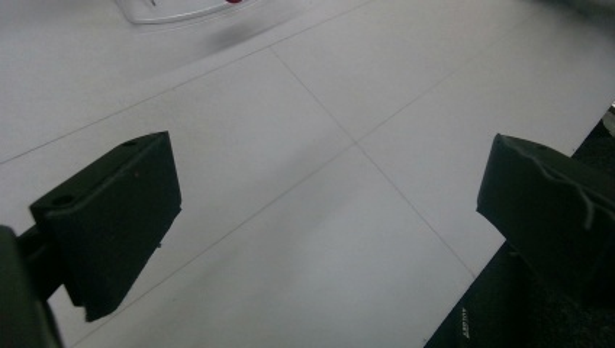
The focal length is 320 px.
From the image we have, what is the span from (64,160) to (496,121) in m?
0.283

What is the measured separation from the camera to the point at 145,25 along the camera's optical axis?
205 mm

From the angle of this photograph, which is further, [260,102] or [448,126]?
[448,126]

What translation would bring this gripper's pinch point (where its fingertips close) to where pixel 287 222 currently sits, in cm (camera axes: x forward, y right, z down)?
(6.6, -1.6, 3.1)

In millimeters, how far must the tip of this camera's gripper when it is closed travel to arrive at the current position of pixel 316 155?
87

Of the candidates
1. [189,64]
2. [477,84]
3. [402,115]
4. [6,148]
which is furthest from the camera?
[477,84]

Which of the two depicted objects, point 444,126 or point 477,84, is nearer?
point 444,126

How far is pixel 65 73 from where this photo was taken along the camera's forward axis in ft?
0.587

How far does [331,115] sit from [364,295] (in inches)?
4.43

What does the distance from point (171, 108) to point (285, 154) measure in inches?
2.83

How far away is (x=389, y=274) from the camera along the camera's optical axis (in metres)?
0.174

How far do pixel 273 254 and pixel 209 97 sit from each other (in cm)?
10.3

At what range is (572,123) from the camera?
0.259 m

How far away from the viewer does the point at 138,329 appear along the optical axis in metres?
0.138

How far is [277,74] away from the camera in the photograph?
213mm

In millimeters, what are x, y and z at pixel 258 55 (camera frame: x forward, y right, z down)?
(216, -34, -81)

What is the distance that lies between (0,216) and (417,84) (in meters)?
0.257

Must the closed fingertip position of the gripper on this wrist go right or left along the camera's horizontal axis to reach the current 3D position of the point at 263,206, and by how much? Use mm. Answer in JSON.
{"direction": "left", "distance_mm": 29}

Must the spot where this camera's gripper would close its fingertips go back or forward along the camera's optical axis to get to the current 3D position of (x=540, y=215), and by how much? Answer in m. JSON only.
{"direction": "back", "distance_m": 0.040}

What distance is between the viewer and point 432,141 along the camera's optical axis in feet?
0.719

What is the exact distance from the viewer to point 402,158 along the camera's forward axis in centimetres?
20.8

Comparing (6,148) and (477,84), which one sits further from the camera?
(477,84)

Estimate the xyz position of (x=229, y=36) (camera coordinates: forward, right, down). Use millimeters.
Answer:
(217, -54, -95)

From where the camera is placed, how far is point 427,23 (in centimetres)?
27.0

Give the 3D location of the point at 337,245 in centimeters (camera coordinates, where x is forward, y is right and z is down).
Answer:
(17.4, 1.6, 3.9)

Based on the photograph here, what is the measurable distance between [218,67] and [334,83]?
0.079m

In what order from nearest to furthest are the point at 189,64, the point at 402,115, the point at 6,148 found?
1. the point at 6,148
2. the point at 189,64
3. the point at 402,115
